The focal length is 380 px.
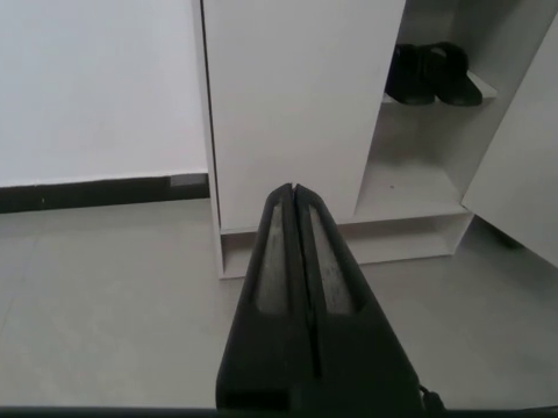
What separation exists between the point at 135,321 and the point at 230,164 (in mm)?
340

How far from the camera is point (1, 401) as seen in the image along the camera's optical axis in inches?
21.23

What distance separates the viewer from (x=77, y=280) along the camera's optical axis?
2.284 feet

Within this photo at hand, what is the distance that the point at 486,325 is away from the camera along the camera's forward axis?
0.69 metres

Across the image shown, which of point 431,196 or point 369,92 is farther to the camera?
point 431,196

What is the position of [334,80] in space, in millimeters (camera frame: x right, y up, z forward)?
(68, 159, 478)

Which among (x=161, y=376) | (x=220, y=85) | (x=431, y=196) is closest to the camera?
(x=220, y=85)

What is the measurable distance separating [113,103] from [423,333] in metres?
0.70

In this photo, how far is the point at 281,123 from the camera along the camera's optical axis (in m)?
0.50

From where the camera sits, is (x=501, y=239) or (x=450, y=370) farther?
(x=501, y=239)

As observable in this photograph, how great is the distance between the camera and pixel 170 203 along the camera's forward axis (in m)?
0.84

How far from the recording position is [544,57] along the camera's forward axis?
53.1 centimetres

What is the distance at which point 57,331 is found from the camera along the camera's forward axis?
62.5 cm

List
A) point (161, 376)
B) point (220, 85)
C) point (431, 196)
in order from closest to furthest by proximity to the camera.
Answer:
point (220, 85), point (161, 376), point (431, 196)

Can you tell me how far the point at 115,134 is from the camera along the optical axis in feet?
2.42

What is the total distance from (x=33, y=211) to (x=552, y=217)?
966 mm

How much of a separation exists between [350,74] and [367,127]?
88 mm

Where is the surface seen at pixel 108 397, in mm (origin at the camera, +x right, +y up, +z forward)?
(-257, -285, 559)

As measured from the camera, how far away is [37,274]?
0.70 meters

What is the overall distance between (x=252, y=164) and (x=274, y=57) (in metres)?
0.15

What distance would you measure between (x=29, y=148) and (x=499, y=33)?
85.3cm

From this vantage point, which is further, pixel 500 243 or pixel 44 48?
pixel 500 243

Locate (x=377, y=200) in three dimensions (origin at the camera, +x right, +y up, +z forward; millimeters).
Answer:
(182, 16, 723)
